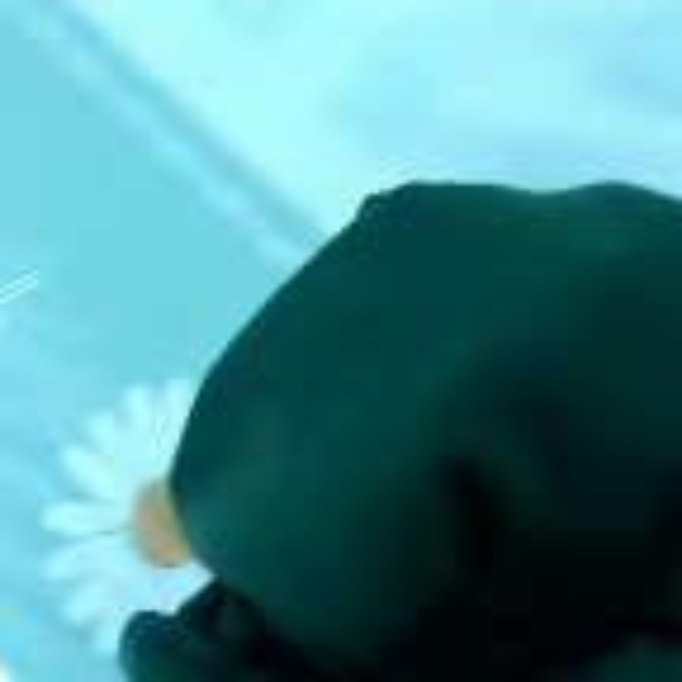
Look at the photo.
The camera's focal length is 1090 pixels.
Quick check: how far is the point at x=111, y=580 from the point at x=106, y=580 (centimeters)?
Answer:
0.2 cm
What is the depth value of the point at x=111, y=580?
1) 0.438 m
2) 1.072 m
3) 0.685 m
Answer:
1
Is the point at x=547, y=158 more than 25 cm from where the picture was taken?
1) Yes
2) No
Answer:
1
